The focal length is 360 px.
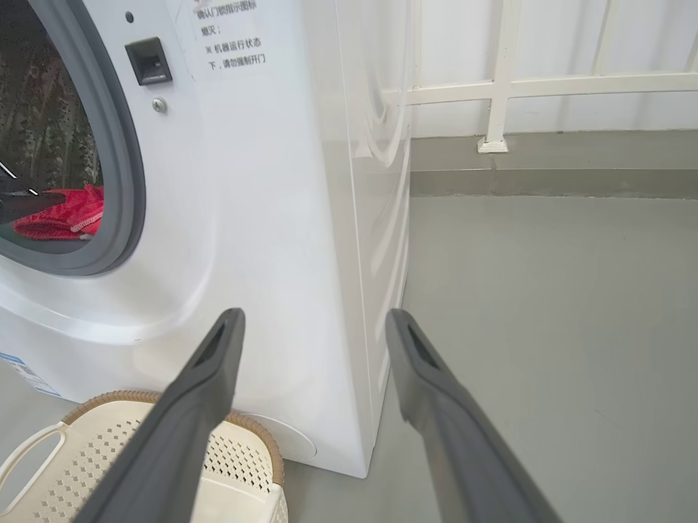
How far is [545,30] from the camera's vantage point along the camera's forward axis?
0.851 meters

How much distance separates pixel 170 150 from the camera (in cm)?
20.4

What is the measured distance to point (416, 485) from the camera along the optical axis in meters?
0.419

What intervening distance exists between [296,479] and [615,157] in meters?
0.990

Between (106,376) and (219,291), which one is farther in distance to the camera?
(106,376)

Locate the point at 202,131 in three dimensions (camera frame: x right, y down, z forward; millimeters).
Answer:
(-74, -66, 172)

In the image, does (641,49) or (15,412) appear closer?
(15,412)

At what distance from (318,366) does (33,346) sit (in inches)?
16.11

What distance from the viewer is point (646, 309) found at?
2.000ft

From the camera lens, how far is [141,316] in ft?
1.056

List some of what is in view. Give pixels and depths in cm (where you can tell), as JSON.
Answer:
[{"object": "cream rail", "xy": [565, 86], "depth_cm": 86.5}, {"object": "white wall", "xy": [675, 36], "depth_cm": 81.5}, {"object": "grey skirting band", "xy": [565, 155]}, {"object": "grey floor", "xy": [565, 326], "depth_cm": 59.5}]

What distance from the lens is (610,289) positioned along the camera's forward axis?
65.1 centimetres

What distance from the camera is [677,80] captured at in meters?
0.828

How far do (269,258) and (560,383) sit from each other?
1.568 feet

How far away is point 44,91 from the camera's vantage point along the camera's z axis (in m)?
0.472

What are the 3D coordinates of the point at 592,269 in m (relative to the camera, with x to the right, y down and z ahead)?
(0.441, 0.014, 0.696)

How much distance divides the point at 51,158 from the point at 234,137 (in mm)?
503

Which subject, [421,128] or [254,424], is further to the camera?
[421,128]
